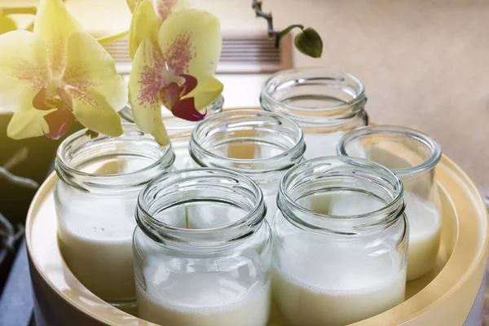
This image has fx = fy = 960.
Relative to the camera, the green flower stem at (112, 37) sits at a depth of 0.486 m.
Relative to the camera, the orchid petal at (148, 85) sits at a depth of 0.474 m.
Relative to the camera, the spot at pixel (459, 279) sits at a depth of 0.506 m.
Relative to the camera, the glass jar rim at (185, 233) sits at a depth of 0.464 m.
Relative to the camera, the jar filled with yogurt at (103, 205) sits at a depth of 0.529 m.
